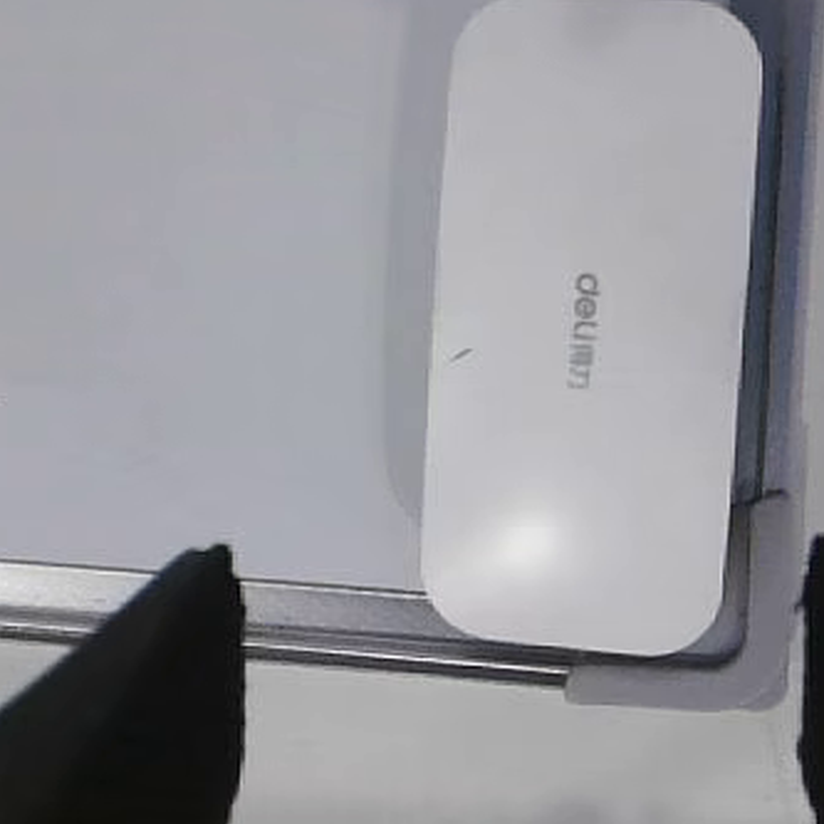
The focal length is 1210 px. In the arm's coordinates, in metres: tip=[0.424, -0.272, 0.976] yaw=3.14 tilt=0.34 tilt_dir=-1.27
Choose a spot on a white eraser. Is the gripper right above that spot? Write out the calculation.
White eraser: at (590, 322)
Going straight down, the gripper lands at: (568, 426)
Offset right in the picture ≈ 0.004 m
Offset up in the picture ≈ 0.020 m
Picture right, in the arm's axes = (cos(yaw), sin(yaw)) = (cos(3.14), sin(3.14)) = (-1.000, 0.002)
Picture up, in the arm's axes = (-sin(yaw), cos(yaw)) = (-0.002, -1.000)
Move = offset right × picture right + offset up × picture up = 0.004 × (-1.000, 0.002) + 0.020 × (-0.002, -1.000) = (-0.004, -0.020) m
Goal = tip + move = (0.424, -0.272) + (-0.004, -0.020) = (0.420, -0.292) m
Distance to move = √((-0.004)² + (-0.020)²) = 0.02040 m
Lined up (within 0.02 m)? 0.02040 ≥ 0.02, so no
